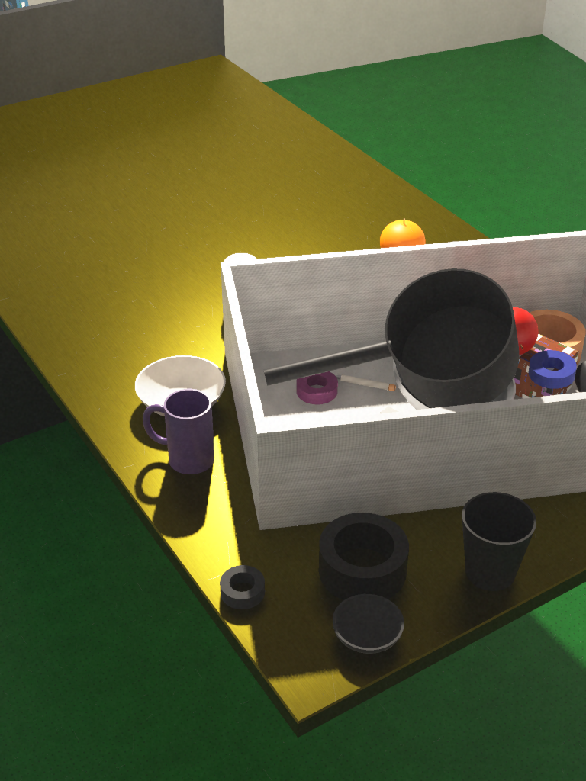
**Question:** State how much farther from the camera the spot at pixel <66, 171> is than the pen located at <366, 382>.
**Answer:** 1.8 feet

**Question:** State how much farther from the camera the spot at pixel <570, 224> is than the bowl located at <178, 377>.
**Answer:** 7.3 feet

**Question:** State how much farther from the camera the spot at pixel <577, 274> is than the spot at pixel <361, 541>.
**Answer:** 1.1 feet

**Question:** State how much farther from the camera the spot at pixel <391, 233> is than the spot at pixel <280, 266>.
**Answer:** 0.9 feet

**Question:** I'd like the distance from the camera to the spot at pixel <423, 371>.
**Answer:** 5.1 feet

